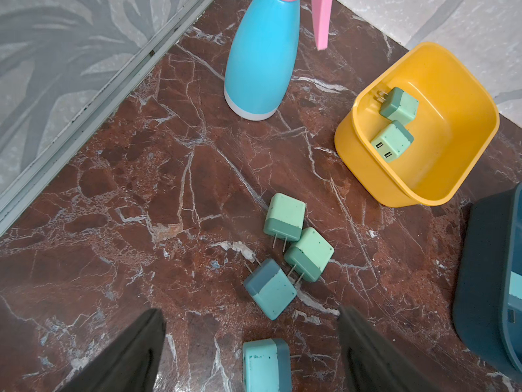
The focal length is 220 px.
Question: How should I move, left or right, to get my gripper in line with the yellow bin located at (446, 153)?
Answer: right

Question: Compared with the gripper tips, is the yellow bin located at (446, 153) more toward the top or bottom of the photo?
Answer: top

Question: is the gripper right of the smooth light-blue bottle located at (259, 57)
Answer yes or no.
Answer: no

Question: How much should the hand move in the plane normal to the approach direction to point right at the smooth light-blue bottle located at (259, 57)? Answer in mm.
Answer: right 11 millimeters; up 104 millimeters

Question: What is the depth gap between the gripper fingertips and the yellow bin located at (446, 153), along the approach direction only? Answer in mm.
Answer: 280 millimeters

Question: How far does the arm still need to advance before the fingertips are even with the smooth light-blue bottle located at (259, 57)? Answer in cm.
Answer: 20.2 centimeters

